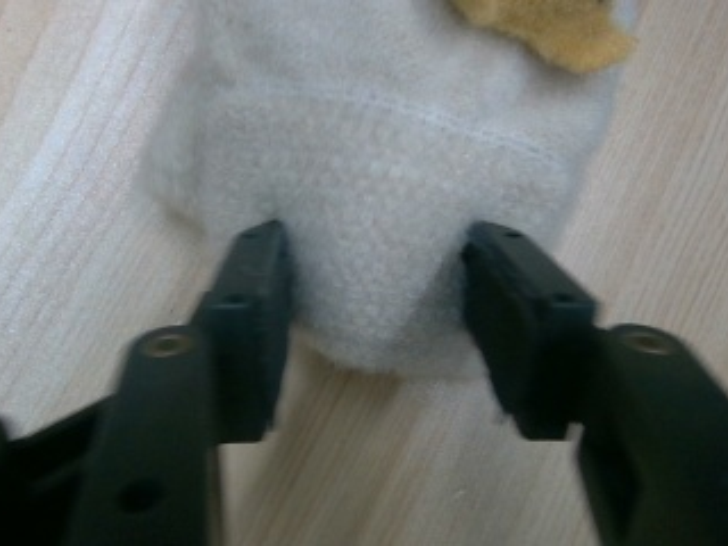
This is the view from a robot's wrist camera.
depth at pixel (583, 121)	111 millimetres.
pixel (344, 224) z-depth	94 millimetres.
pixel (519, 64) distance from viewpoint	105 millimetres.
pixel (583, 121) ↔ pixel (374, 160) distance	51 millimetres.
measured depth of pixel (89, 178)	113 millimetres.
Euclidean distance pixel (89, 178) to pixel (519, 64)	100 millimetres.
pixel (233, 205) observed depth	100 millimetres.
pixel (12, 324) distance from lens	107 millimetres.
